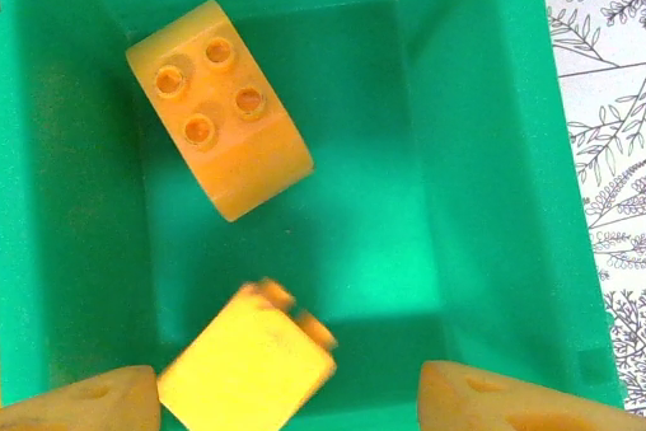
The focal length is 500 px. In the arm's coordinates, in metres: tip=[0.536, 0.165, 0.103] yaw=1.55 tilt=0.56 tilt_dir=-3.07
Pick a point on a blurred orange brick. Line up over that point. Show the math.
Blurred orange brick: pixel (247, 374)
Where the gripper would land: (296, 345)
Error right in the picture ≈ -0.014 m
Error up in the picture ≈ -0.007 m
Picture right, in the arm's axes = (cos(yaw), sin(yaw)) = (cos(1.55), sin(1.55)) = (0.021, 1.000)
Picture up, in the arm's axes = (-sin(yaw), cos(yaw)) = (-1.000, 0.021)
Move = error right · picture right + error up · picture up = -0.014 · (0.021, 1.000) + (-0.007) · (-1.000, 0.021) = (0.007, -0.014) m
New position = tip + move = (0.536, 0.165) + (0.007, -0.014) = (0.543, 0.151) m
Length of the move = √(0.007² + (-0.014)²) = 0.016 m
Already lined up (within 0.02 m)? 0.016 < 0.02, so yes
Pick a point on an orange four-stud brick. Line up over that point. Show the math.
Orange four-stud brick: pixel (218, 104)
Where the gripper would land: (296, 345)
Error right in the picture ≈ -0.020 m
Error up in the picture ≈ 0.068 m
Picture right, in the arm's axes = (cos(yaw), sin(yaw)) = (cos(1.55), sin(1.55)) = (0.021, 1.000)
Picture up, in the arm's axes = (-sin(yaw), cos(yaw)) = (-1.000, 0.021)
Move = error right · picture right + error up · picture up = -0.020 · (0.021, 1.000) + 0.068 · (-1.000, 0.021) = (-0.068, -0.019) m
New position = tip + move = (0.536, 0.165) + (-0.068, -0.019) = (0.468, 0.146) m
Length of the move = √((-0.068)² + (-0.019)²) = 0.071 m
Already lined up (within 0.02 m)? 0.071 ≥ 0.02, so no
